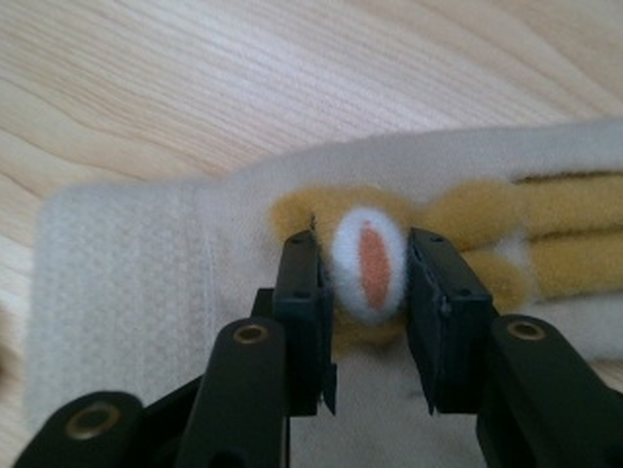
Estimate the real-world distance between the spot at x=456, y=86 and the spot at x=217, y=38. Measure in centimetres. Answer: It comes to 8.2 centimetres.
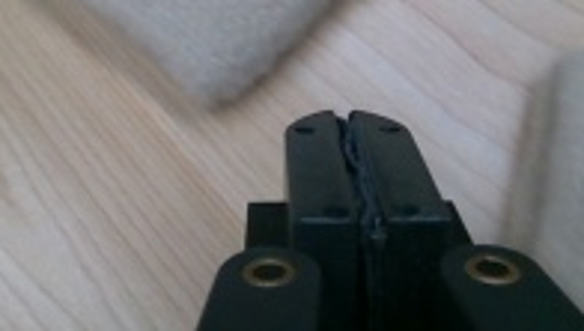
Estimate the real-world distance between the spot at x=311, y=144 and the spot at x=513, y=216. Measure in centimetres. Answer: It comes to 7.4 centimetres.
